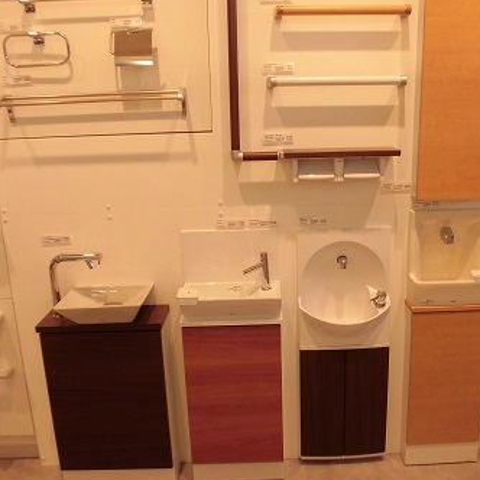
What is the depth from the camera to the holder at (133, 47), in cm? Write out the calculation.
Edge pixels: (111, 48), (156, 49)
Actual size parallel to the image plane ≈ 15.6 cm
Size in pixels = √((156 - 111)² + (49 - 48)²) = 45 px
Focal length ≈ 500 px
Distance from the camera = focal length · actual size / size in pixels = 500 · 15.6 / 45 = 173.3 cm
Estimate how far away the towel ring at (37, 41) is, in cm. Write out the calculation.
Edge pixels: (2, 50), (70, 47)
Actual size parallel to the image plane ≈ 24.4 cm
Size in pixels = √((70 - 2)² + (50 - 47)²) = 68 px
Distance from the camera = focal length · actual size / size in pixels = 500 · 24.4 / 68 = 179.4 cm
